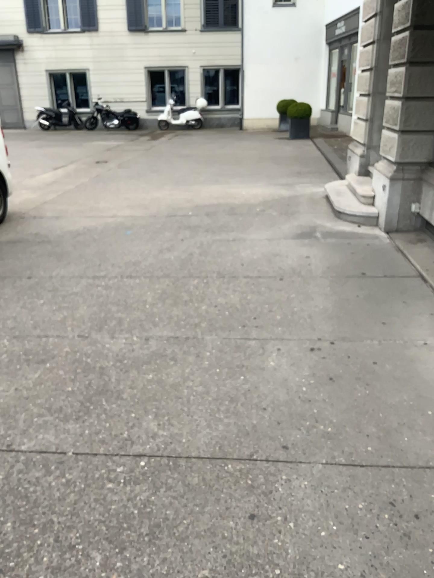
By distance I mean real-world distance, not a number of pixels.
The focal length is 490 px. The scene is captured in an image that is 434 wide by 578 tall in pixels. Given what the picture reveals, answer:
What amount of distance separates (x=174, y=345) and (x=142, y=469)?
1128 millimetres

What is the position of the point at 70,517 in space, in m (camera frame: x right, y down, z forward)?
(-0.57, 0.91, 1.89)

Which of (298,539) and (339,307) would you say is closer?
(298,539)

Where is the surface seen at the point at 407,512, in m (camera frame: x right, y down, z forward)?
(0.73, 0.88, 1.86)

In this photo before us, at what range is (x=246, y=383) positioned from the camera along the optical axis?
2.72m

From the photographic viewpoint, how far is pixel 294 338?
3205 millimetres

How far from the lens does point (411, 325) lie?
331cm

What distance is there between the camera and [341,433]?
229cm

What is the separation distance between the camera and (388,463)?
6.90ft

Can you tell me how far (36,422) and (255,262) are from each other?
2.67 meters

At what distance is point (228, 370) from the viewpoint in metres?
2.86

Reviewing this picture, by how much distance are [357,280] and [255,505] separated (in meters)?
2.61

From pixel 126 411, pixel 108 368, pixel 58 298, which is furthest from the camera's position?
pixel 58 298

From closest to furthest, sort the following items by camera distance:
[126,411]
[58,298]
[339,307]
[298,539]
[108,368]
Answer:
[298,539]
[126,411]
[108,368]
[339,307]
[58,298]

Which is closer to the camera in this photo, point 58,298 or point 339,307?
point 339,307

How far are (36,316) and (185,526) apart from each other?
7.69 ft

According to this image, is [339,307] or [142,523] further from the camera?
[339,307]

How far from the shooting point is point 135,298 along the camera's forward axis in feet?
13.0

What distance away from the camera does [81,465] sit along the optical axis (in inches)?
85.0

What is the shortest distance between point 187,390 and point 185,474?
63 cm

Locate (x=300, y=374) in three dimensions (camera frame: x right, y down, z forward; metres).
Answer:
(0.48, 0.53, 2.79)

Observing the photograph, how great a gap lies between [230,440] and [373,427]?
686 millimetres

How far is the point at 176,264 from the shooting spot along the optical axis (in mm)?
4664
